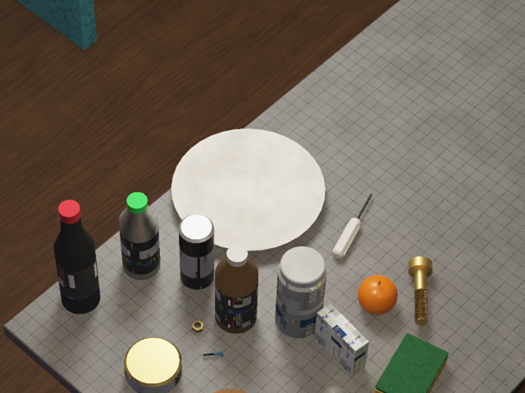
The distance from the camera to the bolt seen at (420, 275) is 7.6 feet.
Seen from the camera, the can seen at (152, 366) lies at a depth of 7.2 feet.
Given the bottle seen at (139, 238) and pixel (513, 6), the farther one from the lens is pixel (513, 6).
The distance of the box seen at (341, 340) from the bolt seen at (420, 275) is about 0.6 feet.
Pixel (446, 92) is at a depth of 8.5 feet.
